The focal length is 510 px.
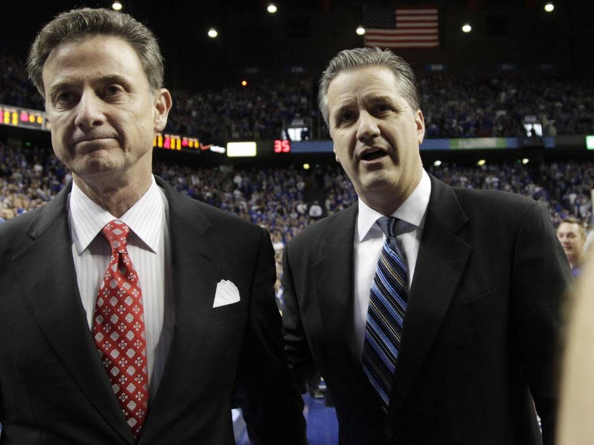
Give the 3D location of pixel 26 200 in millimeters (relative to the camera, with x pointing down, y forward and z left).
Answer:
(-516, 12536, 6463)

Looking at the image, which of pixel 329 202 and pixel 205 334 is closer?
pixel 205 334

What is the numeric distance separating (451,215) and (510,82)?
91.4ft

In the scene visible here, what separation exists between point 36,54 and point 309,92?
25.5m

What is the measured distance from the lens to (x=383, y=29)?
21231 millimetres

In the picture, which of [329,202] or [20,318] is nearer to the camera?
[20,318]

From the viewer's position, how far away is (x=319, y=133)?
2457 centimetres

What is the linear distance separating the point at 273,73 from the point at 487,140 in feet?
37.9

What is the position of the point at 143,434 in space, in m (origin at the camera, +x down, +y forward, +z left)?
(0.62, 1.52, 0.45)

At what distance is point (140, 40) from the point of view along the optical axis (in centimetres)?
182

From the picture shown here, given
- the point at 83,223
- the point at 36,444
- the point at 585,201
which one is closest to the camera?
the point at 36,444

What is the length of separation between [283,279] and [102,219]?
83 cm

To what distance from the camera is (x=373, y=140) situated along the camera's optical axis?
200 cm

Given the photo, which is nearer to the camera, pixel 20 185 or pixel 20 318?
pixel 20 318

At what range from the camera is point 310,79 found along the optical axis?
2724 centimetres

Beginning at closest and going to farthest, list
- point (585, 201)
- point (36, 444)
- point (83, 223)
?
point (36, 444) < point (83, 223) < point (585, 201)

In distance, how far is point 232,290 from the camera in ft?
5.86

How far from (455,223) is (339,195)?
68.7 feet

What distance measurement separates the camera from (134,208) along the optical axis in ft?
5.92

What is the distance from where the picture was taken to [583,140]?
23.5 m

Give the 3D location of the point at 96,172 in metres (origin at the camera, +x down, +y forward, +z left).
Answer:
(-0.16, 1.68, 0.64)

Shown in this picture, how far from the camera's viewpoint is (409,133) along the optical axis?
2071 mm

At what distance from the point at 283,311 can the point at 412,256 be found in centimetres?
68
